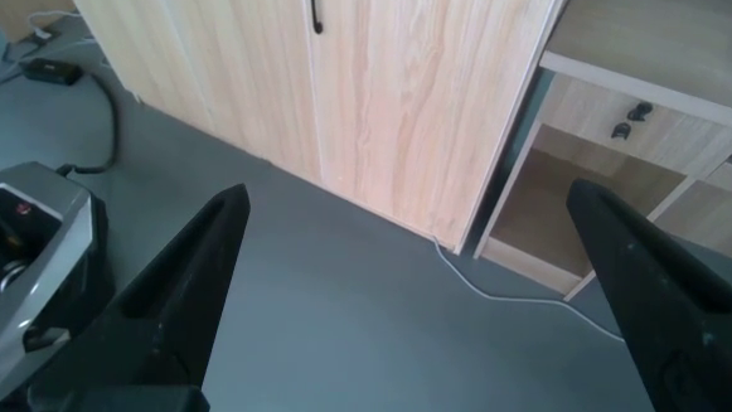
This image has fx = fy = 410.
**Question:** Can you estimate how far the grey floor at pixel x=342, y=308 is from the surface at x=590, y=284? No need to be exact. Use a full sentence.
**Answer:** The distance separating the surface at x=590, y=284 and the grey floor at pixel x=342, y=308 is roughly 71 centimeters.

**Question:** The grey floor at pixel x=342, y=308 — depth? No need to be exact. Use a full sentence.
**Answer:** The grey floor at pixel x=342, y=308 sits 110 centimeters from the camera.

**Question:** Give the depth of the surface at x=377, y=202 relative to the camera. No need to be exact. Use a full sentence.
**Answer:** The surface at x=377, y=202 lies at roughly 115 centimeters from the camera.

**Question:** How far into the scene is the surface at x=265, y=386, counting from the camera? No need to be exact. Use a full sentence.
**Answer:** The surface at x=265, y=386 lies at roughly 98 centimeters from the camera.

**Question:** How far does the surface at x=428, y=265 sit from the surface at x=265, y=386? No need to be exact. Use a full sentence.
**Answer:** The surface at x=265, y=386 and the surface at x=428, y=265 are 54 centimeters apart.

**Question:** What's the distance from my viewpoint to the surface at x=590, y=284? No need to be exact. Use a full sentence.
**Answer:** As far as I can tell, the surface at x=590, y=284 is 118 centimeters from the camera.

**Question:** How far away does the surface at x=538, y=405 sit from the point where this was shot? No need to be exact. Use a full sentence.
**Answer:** The distance between the camera and the surface at x=538, y=405 comes out to 100 centimeters.

